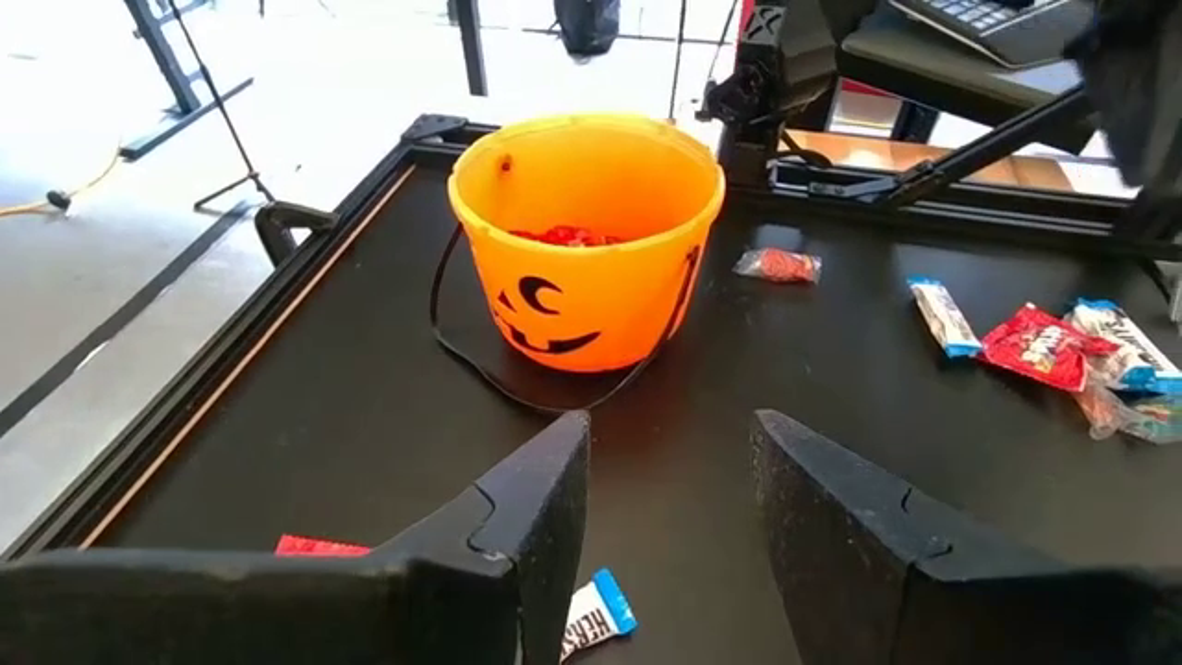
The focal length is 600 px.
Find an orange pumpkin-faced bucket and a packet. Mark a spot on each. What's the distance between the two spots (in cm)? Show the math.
Orange pumpkin-faced bucket: at (610, 174), depth ≈ 46.7 cm
Packet: at (950, 329), depth ≈ 45.8 cm
Offset in the image plane ≈ 28.8 cm
Depth offset = 46.7 − 45.8 = 0.9 cm
Straight-line distance = √(offset in the image plane² + depth offset²) = √(28.8² + 0.9²) = 28.8 cm
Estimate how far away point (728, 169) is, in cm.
58.5
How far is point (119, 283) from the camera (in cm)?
180.8
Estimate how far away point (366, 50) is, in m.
3.081
